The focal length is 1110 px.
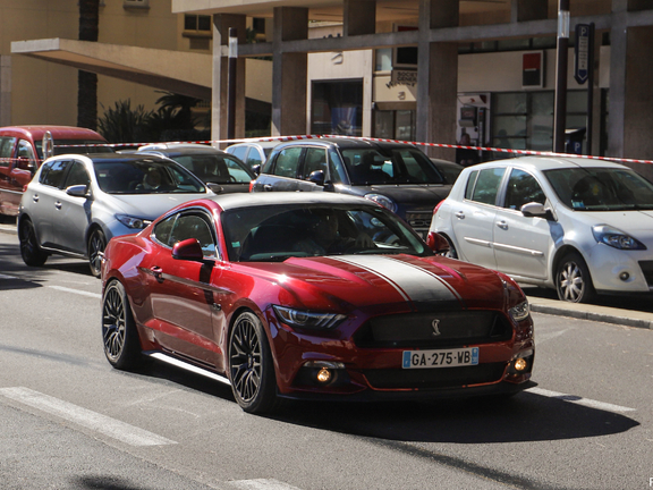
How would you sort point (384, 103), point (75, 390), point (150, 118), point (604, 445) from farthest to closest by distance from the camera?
point (150, 118), point (384, 103), point (75, 390), point (604, 445)

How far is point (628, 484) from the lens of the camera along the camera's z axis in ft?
17.4

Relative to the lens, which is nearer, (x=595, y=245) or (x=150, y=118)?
(x=595, y=245)

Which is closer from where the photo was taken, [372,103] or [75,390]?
[75,390]

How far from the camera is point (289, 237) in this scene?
294 inches

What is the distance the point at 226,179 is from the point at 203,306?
11.5 meters

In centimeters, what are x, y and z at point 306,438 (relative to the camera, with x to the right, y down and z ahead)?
(-11, 109, 625)

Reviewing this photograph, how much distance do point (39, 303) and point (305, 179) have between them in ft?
17.4

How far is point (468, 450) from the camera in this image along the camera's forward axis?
19.6 ft

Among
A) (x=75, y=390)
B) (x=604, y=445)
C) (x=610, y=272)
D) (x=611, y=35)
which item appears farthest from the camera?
(x=611, y=35)

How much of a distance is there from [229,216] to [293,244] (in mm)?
517

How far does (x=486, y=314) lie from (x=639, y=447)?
116 cm

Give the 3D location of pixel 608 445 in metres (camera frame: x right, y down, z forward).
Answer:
(1.55, 1.10, 6.12)

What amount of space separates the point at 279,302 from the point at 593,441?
76.6 inches

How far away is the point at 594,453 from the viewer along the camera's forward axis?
5935 millimetres

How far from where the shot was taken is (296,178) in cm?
1661

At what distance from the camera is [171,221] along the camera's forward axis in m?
8.35

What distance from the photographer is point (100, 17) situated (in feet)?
174

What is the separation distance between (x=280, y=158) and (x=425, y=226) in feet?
9.84

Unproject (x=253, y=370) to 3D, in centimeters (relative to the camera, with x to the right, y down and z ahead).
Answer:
(-44, 76, 674)

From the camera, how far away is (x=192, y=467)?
559cm

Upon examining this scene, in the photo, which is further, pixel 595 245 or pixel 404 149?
pixel 404 149

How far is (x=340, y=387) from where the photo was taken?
6415mm
